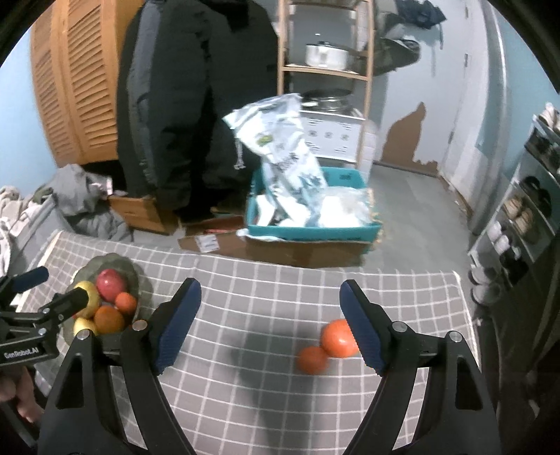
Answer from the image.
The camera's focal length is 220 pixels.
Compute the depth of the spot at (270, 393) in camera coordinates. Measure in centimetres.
25.7
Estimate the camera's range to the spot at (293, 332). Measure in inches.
13.1
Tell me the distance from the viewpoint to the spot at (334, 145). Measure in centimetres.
67.5
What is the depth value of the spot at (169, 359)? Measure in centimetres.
6.6
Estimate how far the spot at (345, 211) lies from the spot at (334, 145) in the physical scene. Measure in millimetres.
266
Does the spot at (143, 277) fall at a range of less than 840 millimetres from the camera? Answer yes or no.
yes
